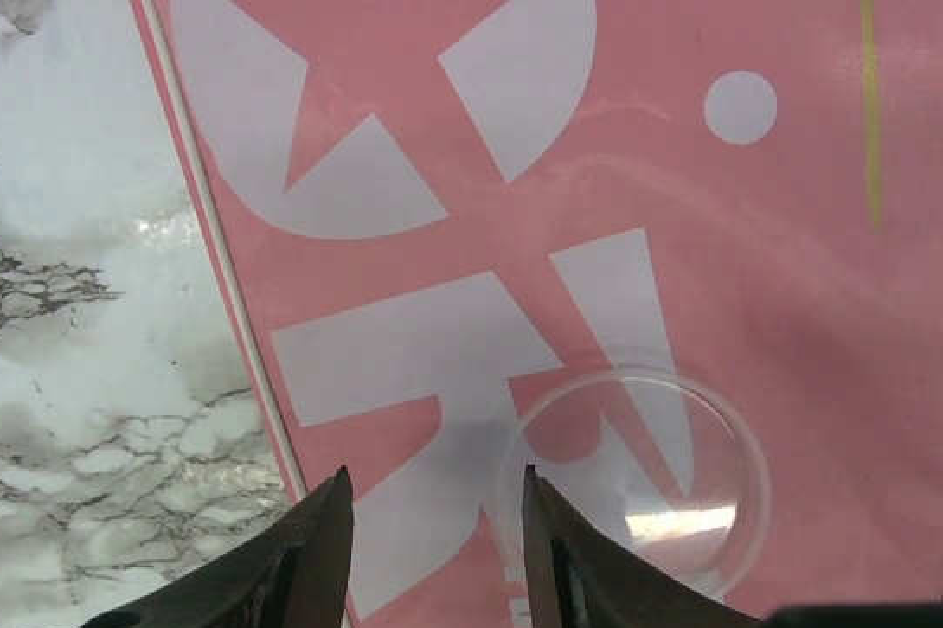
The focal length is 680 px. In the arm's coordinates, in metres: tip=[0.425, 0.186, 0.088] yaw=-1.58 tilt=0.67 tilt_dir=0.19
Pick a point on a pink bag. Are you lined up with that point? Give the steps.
Pink bag: at (480, 198)
Where the gripper would land, going straight down: (458, 453)
Offset right in the picture ≈ 0.005 m
Offset up in the picture ≈ 0.064 m
Picture right, in the arm's axes = (cos(yaw), sin(yaw)) = (cos(-1.58), sin(-1.58)) = (-0.009, -1.000)
Picture up, in the arm's axes = (-sin(yaw), cos(yaw)) = (1.000, -0.009)
Move = offset right · picture right + offset up · picture up = 0.005 · (-0.009, -1.000) + 0.064 · (1.000, -0.009) = (0.064, -0.006) m
Goal = tip + move = (0.425, 0.186) + (0.064, -0.006) = (0.489, 0.180) m
Length of the move = √(0.064² + (-0.006)²) = 0.064 m
Lined up (within 0.02 m)? 0.064 ≥ 0.02, so no
